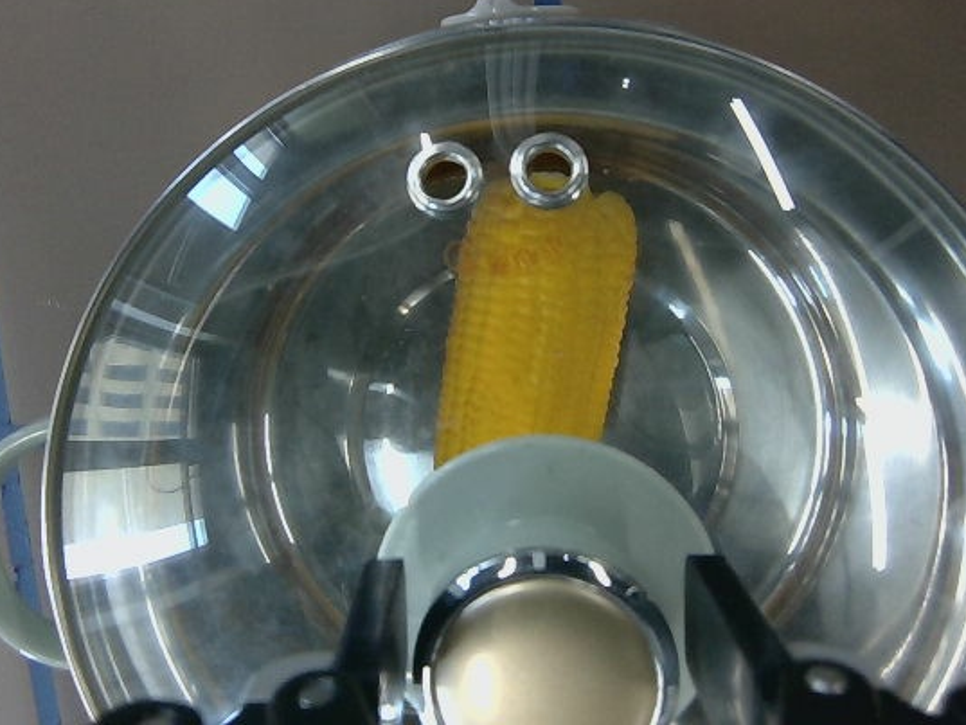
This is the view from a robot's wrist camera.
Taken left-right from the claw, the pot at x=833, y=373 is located 0.096 m right.
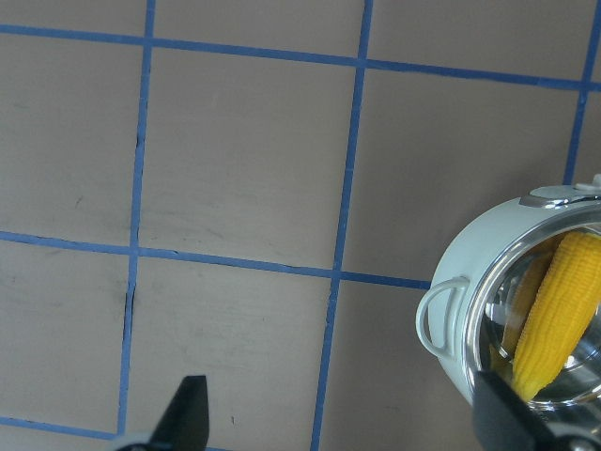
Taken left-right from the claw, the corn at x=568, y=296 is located 0.233 m right.
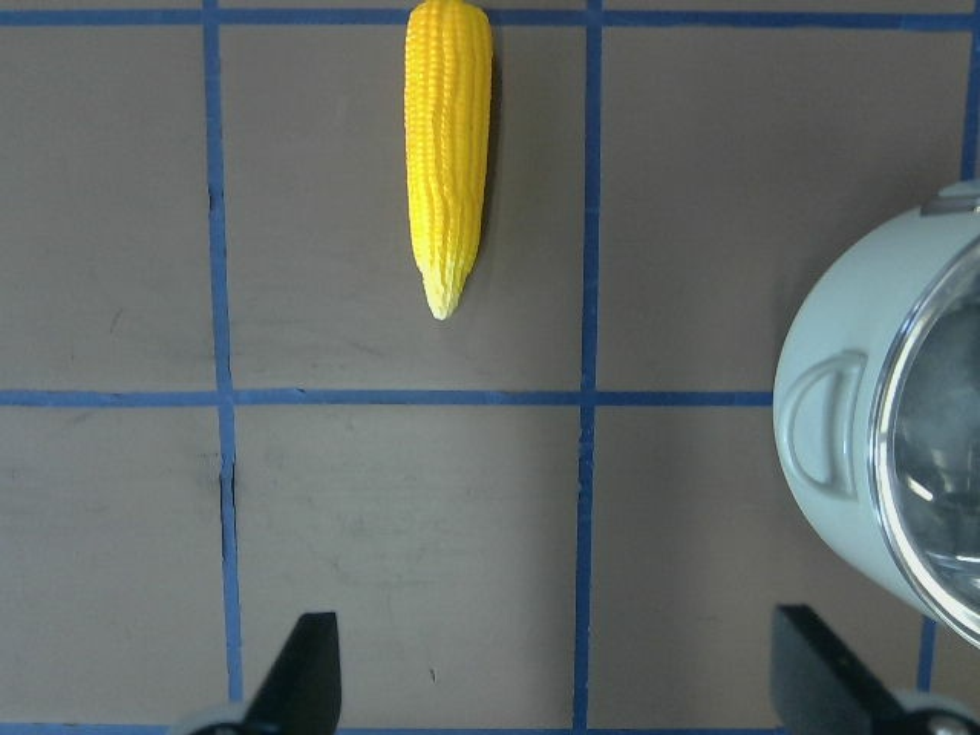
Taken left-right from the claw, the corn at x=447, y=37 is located 0.039 m left.
